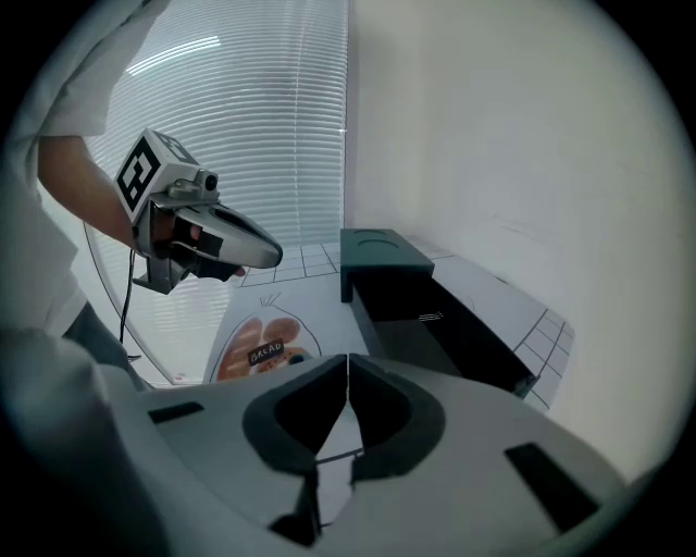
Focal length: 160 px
[request] What depth does the camera see point [345, 144] at? (Unit: mm) No need to be exact. Leave out the unit.
[reply] 440
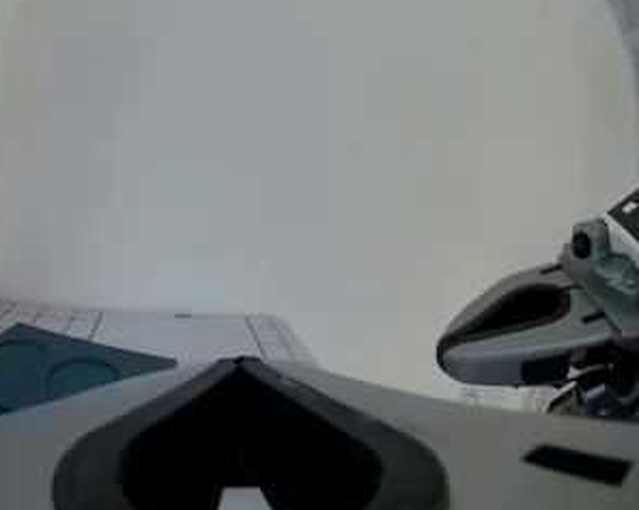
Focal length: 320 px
[request] What depth does the camera see point [199, 347] at? (Unit: mm) No need to be exact. Leave out the unit.
[reply] 535
